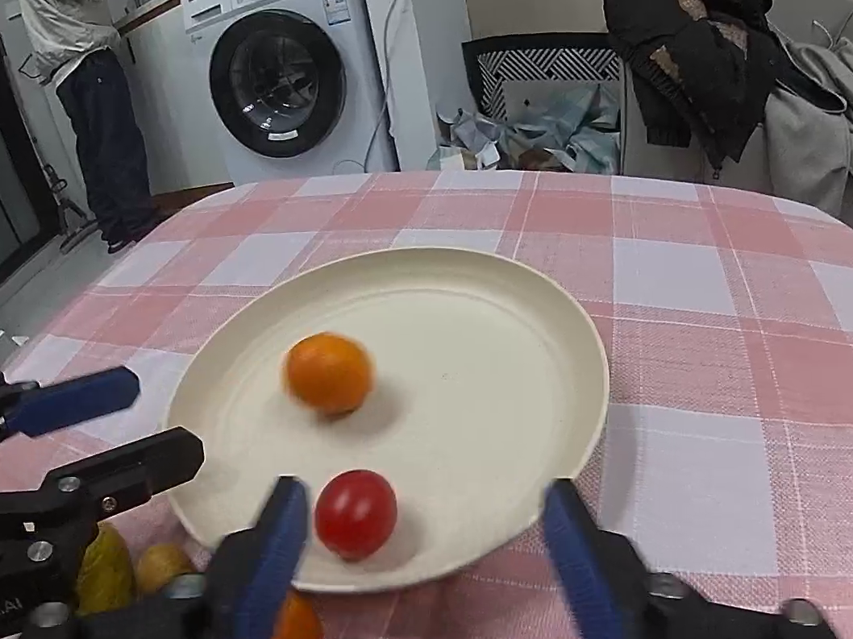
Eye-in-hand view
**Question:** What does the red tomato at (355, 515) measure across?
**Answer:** 0.027 metres or so.

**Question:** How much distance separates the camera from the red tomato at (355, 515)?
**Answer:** Its depth is about 0.155 metres.

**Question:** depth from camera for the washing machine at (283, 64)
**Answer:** Estimated at 1.384 metres.

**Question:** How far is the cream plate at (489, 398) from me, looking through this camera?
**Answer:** Somewhere near 0.215 metres.

